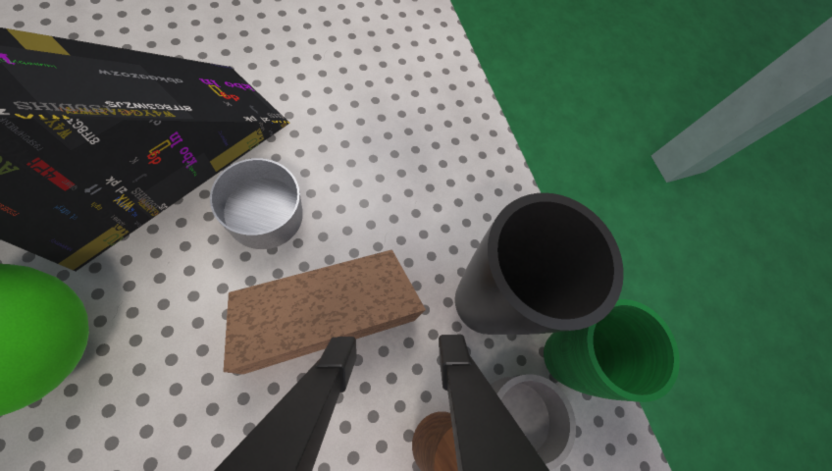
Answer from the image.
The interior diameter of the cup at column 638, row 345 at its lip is 4 cm.
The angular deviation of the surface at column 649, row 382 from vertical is 1 degree.
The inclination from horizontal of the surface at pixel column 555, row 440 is 89 degrees.
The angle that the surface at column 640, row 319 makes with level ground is 89 degrees.
